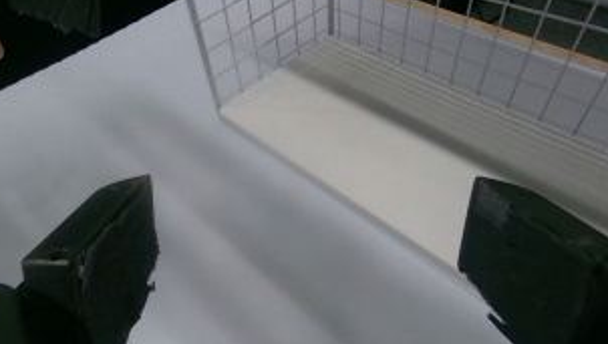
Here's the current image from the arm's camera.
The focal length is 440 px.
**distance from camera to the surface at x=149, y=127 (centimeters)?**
39.9 centimeters.

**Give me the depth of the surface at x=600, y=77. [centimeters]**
40.2 centimeters.

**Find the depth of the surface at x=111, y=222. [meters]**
0.071 meters.

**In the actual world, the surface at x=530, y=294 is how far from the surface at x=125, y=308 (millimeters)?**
71 millimeters.

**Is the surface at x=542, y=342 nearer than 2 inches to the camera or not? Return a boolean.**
False

